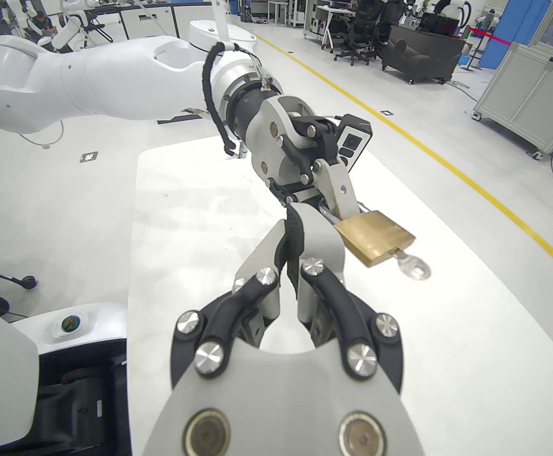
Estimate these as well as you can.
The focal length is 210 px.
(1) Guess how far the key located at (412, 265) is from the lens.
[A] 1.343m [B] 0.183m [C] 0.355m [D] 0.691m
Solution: [C]
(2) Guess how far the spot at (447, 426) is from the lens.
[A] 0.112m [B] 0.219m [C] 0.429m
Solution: [B]
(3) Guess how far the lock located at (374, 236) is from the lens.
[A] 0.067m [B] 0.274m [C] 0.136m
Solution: [C]
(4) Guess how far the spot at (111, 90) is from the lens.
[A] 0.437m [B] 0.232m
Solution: [B]
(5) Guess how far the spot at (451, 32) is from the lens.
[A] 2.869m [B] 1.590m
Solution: [A]
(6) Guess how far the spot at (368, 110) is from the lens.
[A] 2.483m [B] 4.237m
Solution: [A]
